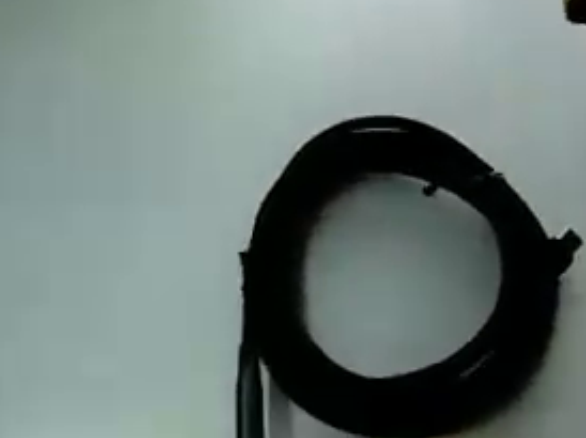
Operator: How far is the spot at <144, 127> located from the desk at <108, 112>?
Robot: Between the spot at <144, 127> and the desk at <108, 112>, the distance is 2.9 centimetres.
Operator: What's the 3D distance the spot at <1, 251> to the spot at <366, 73>?
Robot: Measured in 3D, the distance from the spot at <1, 251> to the spot at <366, 73> is 18.7 centimetres.
Operator: Is the camera closer to the spot at <264, 197> than to the desk at <108, 112>?
Robot: Yes
Operator: Is the spot at <144, 127> further back in the scene than the spot at <120, 13>?
Robot: No
Operator: distance camera the spot at <366, 73>
Robot: From the viewpoint of this photo, the spot at <366, 73> is 18.9 centimetres away.
Operator: The spot at <1, 251> is how far from the camera?
Robot: The distance between the lens and the spot at <1, 251> is 18.2 centimetres.
Operator: Distance from camera to the spot at <304, 248>: does it exceed 30 centimetres?
Robot: No
